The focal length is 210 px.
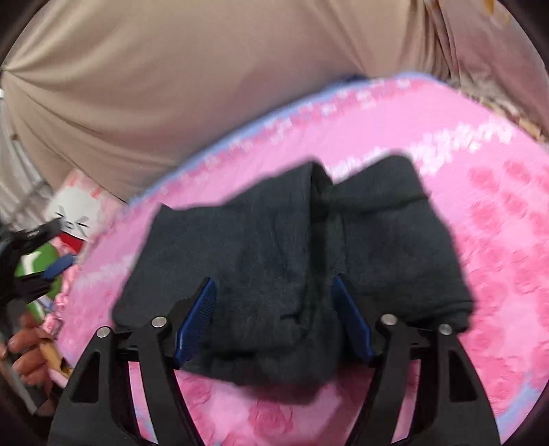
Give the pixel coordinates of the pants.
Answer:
(394, 240)

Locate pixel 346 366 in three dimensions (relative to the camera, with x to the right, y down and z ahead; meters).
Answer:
(0.042, 0.083, 0.096)

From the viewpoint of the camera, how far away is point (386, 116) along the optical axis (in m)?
0.271

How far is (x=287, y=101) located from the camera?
505 millimetres

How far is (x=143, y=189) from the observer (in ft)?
2.405

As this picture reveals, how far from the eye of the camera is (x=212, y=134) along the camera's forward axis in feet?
1.814

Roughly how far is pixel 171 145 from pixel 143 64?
0.924 feet

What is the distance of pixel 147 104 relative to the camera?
423 mm

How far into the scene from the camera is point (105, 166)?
60.5 cm

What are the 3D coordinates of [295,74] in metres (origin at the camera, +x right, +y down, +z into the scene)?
(0.056, -0.372, 0.433)

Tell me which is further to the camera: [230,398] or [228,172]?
[228,172]

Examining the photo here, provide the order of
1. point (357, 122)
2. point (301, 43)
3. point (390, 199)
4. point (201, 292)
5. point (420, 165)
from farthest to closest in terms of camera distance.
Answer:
point (301, 43)
point (357, 122)
point (420, 165)
point (390, 199)
point (201, 292)

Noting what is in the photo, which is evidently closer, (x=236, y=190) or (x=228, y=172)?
(x=236, y=190)

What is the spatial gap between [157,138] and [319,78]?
1.626 feet

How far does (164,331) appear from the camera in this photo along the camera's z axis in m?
0.066

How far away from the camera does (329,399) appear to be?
85 mm

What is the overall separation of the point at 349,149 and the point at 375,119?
0.097 metres

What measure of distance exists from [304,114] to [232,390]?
18.77 inches
